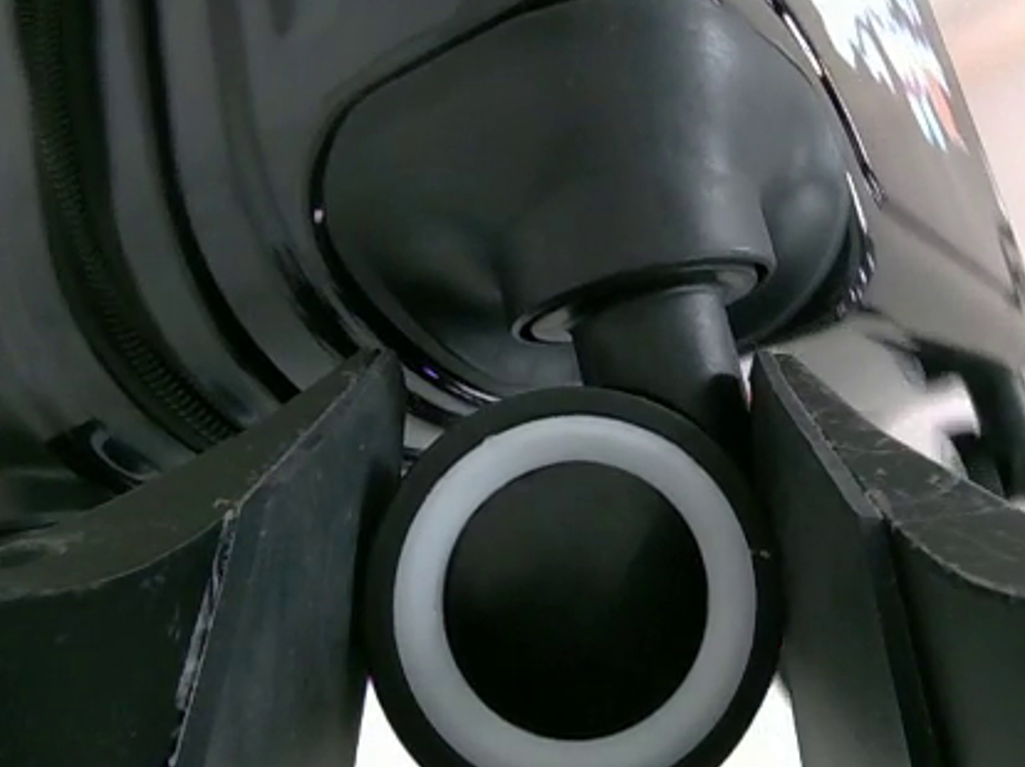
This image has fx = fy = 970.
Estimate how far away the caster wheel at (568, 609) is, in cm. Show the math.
Actual size ~ 4.9 cm
Opposite edges: (368, 646), (770, 572)
Size in pixels = sqrt((770 - 368)**2 + (646 - 572)**2) = 409 px
Depth = focal length * actual size / size in pixels = 970 * 4.9 / 409 = 11.6 cm
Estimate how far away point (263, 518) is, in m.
0.087
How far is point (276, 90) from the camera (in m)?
0.174
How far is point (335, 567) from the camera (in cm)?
10.7
